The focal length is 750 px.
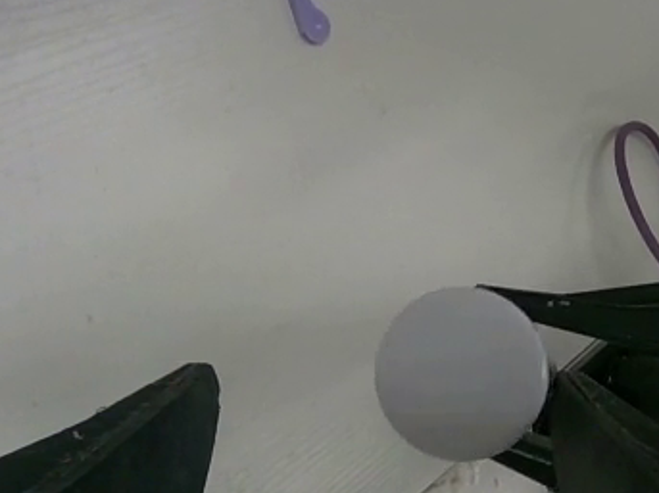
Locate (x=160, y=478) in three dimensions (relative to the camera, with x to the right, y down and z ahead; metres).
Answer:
(-0.026, 0.036, 0.117)

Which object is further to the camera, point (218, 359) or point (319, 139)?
point (319, 139)

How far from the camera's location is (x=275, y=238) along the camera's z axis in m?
0.369

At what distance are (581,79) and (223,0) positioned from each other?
0.267 m

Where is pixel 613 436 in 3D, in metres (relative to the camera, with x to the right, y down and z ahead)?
(0.039, 0.026, 0.099)

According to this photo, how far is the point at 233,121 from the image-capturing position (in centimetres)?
35.1

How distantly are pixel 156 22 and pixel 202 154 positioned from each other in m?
0.057

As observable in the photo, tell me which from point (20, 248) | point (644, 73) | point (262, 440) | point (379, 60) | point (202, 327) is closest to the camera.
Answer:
point (20, 248)

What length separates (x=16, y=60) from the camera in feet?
0.972

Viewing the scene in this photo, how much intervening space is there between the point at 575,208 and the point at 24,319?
359 mm

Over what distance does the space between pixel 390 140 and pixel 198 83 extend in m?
0.112

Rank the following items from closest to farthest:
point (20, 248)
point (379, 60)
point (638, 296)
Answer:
point (638, 296)
point (20, 248)
point (379, 60)

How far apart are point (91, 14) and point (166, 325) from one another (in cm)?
13.1

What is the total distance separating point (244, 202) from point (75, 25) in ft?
0.331

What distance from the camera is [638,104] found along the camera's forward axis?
0.546 meters

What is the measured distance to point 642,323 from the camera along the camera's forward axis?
182 mm

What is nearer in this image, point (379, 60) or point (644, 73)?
point (379, 60)

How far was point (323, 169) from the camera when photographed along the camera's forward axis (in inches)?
15.04

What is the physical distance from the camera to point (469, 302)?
12.9 cm

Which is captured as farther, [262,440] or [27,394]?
[262,440]

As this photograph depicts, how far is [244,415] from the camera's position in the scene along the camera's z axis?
1.202 ft

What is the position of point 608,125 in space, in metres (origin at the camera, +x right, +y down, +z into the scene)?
(0.199, -0.087, 0.525)

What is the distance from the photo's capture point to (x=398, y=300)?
420mm
